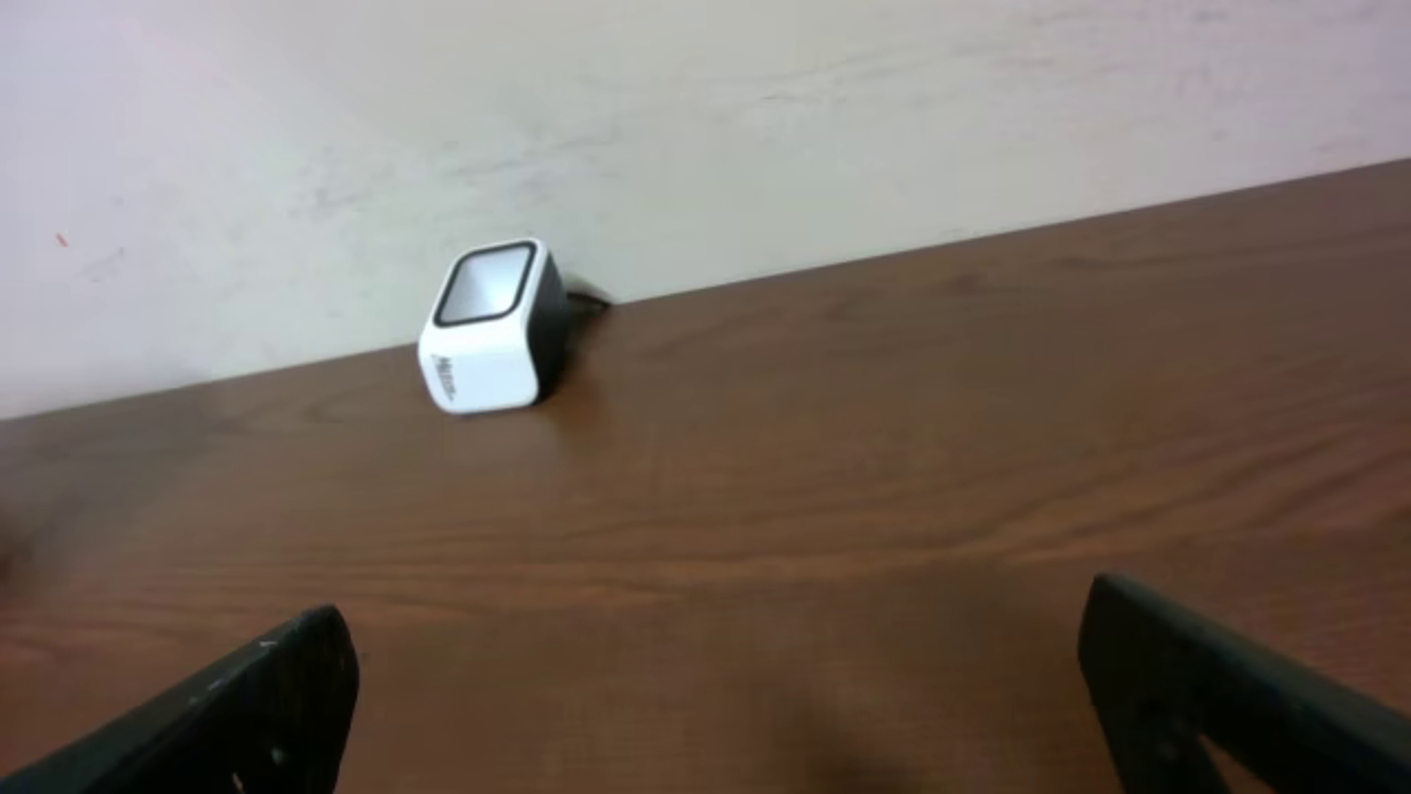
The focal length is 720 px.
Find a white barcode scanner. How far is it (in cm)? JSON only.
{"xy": [492, 349], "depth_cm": 49.5}
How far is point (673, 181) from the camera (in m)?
0.572
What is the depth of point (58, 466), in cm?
62.7
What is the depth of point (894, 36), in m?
0.499
